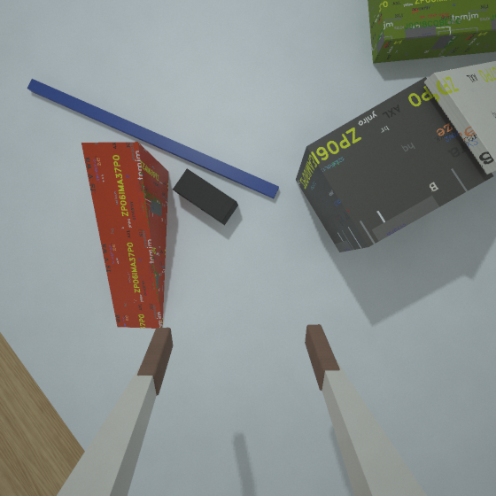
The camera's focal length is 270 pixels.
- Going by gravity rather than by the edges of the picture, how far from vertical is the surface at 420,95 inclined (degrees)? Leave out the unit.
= 90
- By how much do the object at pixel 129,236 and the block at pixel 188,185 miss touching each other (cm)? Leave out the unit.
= 1.0
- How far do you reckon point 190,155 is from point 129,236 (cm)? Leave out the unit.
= 9.4
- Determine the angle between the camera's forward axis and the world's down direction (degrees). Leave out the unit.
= 5
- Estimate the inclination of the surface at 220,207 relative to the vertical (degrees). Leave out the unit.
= 90
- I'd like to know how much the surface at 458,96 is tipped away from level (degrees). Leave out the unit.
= 30
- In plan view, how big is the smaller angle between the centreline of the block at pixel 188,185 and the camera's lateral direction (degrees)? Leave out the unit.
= 34
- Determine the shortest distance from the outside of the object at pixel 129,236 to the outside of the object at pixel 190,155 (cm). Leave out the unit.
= 1.7
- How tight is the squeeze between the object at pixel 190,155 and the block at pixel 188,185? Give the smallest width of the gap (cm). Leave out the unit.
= 1.0
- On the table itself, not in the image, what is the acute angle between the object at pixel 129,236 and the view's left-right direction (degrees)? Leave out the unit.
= 89
